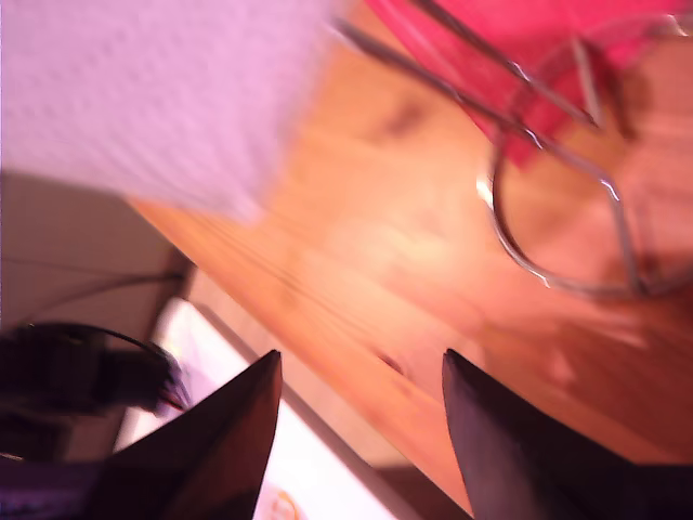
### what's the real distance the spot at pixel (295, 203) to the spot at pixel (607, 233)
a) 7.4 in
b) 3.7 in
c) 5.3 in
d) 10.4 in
d

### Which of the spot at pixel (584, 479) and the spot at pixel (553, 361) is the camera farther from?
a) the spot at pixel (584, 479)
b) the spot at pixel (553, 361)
b

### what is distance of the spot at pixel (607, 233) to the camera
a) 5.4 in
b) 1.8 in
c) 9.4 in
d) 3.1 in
c

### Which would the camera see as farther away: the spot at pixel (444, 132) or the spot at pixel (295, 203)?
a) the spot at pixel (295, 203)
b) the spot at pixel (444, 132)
a

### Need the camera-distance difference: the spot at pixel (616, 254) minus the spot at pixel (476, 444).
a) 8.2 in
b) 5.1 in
b

